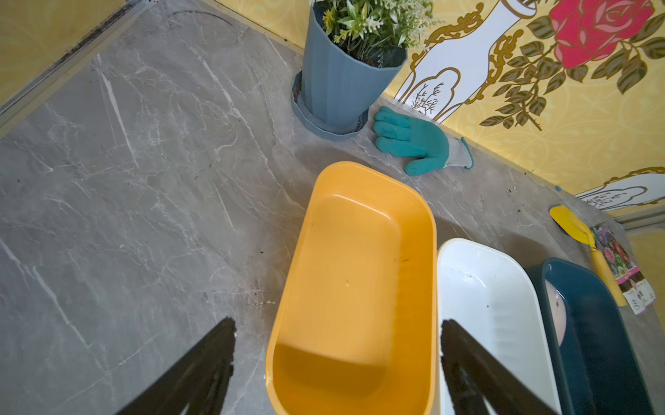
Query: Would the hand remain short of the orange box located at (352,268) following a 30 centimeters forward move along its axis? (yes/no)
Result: no
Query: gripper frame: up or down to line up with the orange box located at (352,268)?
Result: down
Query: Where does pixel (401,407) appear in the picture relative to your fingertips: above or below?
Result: below
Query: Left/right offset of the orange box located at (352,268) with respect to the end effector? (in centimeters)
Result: 2.3 right
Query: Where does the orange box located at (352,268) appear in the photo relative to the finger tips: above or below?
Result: above
